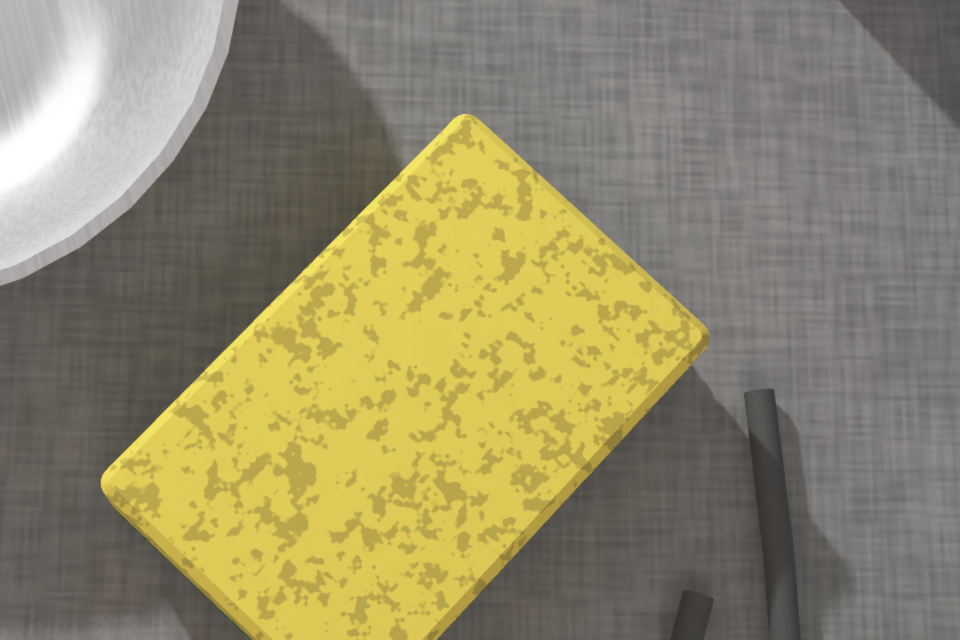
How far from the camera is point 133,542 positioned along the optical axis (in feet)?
1.50

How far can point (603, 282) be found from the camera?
446 millimetres

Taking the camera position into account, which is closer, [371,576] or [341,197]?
[371,576]

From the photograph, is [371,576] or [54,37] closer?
[371,576]

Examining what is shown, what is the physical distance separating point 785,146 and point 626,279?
6.3 cm

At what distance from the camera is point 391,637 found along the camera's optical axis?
1.403ft

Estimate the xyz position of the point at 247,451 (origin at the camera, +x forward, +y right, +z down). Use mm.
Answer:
(433, -46, 26)

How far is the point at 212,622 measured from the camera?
0.46m

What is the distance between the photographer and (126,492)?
16.91 inches

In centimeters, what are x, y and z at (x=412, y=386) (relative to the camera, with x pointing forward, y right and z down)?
(43.8, -1.3, 1.3)

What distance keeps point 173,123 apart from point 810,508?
6.17 inches

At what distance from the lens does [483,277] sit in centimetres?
44.4

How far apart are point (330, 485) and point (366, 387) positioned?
0.82 inches

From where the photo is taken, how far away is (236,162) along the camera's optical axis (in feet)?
1.56

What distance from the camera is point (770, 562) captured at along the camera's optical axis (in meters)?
0.46

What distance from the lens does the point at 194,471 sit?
43.1 cm

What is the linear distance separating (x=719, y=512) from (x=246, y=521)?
104 millimetres

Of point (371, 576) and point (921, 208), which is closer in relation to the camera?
point (371, 576)

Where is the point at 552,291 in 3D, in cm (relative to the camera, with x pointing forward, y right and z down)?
(44.5, 1.5, -0.6)

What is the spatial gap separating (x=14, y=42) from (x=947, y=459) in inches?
8.66

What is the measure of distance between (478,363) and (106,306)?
8.4 centimetres
